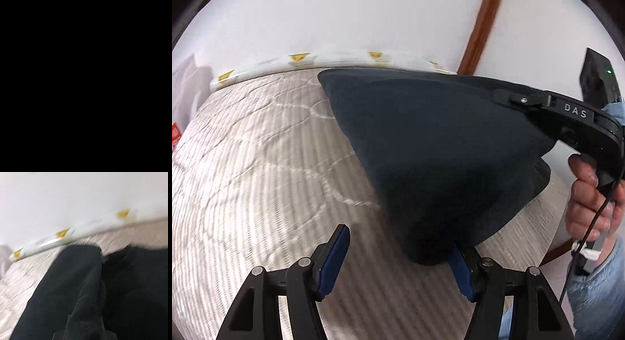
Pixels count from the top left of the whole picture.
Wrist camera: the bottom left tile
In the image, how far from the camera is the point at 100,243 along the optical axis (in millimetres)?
465

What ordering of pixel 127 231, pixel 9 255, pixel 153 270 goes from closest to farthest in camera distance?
pixel 153 270
pixel 127 231
pixel 9 255

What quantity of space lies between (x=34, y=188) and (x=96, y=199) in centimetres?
25.8

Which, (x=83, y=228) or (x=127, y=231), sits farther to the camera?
(x=83, y=228)

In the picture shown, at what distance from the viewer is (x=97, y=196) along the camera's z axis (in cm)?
53.9

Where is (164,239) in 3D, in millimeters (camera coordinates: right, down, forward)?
(217, -53, 363)

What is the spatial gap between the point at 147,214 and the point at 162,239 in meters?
0.159

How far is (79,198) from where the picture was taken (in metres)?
0.550

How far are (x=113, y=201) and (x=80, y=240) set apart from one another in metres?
0.199

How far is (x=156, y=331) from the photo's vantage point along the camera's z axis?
0.160 meters

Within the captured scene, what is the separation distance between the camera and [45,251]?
23.32 inches

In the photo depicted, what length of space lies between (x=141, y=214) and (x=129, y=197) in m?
0.086

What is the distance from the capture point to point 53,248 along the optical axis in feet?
1.911

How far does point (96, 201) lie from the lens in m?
0.548

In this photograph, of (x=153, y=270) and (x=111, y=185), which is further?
(x=111, y=185)

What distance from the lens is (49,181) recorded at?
0.528 metres

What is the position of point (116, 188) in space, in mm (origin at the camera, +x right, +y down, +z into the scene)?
(122, -259, 516)
